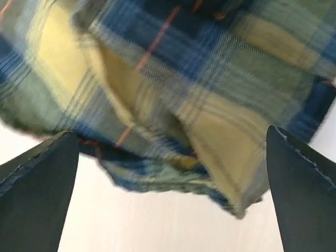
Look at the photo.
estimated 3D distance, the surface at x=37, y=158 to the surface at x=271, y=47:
163 millimetres
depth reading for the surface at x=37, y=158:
114 millimetres
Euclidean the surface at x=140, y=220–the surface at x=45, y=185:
215 millimetres
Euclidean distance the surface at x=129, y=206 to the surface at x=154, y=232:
29 millimetres
